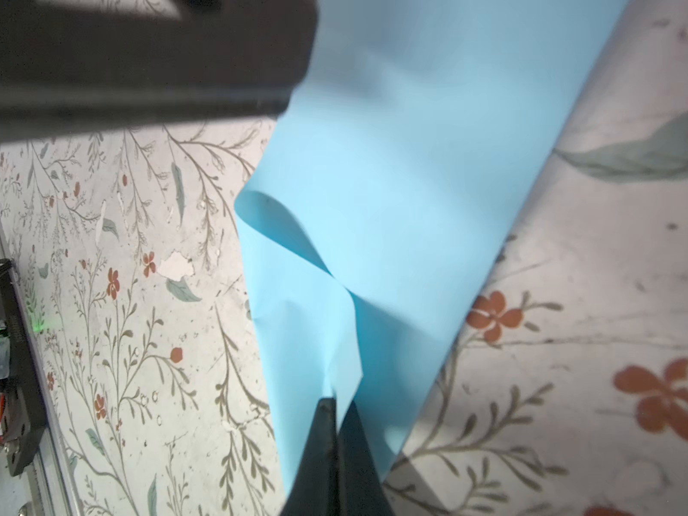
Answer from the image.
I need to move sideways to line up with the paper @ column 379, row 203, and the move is 1.4 cm to the right.
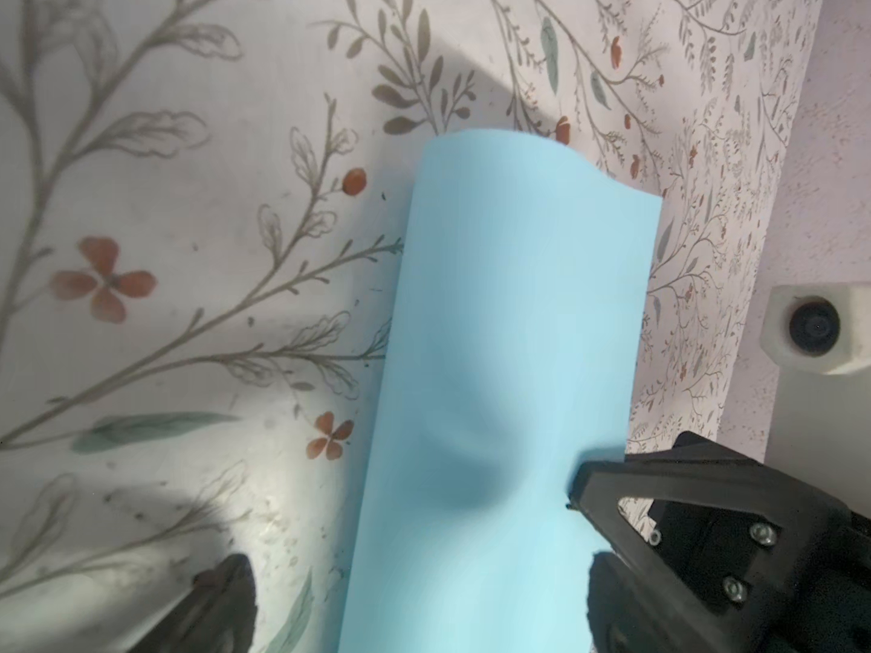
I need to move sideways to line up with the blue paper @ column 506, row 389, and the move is 2.3 cm to the right.
